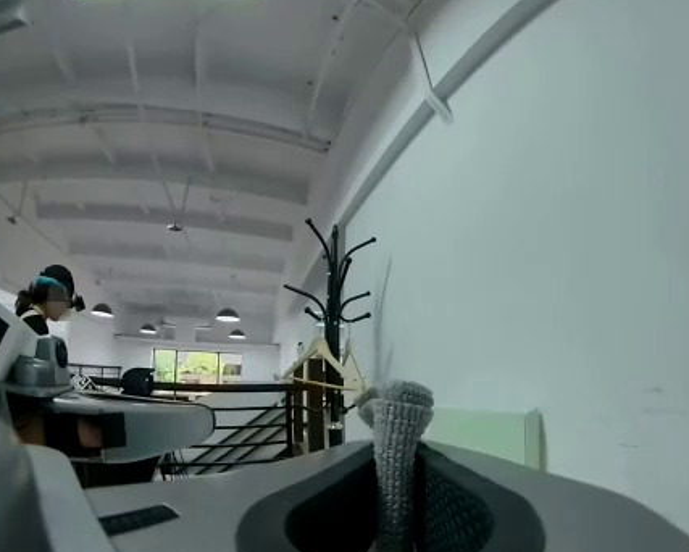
Comparing the point at [528, 360] with the point at [467, 506], the object at greater depth is the point at [528, 360].
Comparing the point at [531, 410] with the point at [187, 226], the object at greater depth is the point at [187, 226].
Comparing the point at [568, 370] with the point at [200, 238], the object at greater depth is the point at [200, 238].
